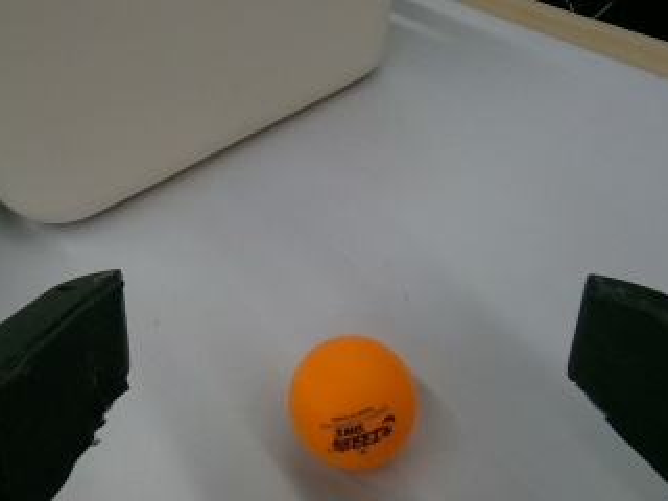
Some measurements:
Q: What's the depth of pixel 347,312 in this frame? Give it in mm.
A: 189 mm
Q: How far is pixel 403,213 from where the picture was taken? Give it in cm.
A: 22.4 cm
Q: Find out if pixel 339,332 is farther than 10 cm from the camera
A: yes
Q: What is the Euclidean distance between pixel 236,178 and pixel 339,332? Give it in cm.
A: 10.8 cm
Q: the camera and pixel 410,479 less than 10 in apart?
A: yes
